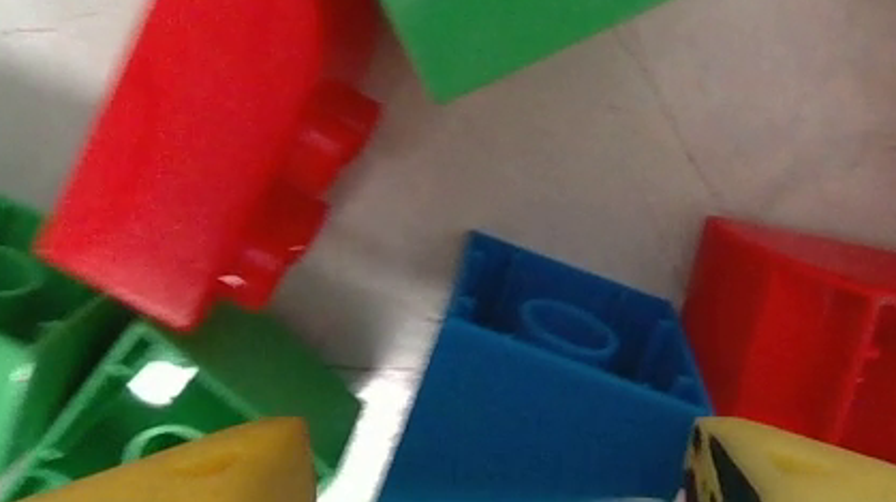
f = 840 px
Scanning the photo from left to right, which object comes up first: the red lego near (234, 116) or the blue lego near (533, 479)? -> The red lego
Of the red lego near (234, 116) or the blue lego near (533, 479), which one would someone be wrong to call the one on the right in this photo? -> The red lego
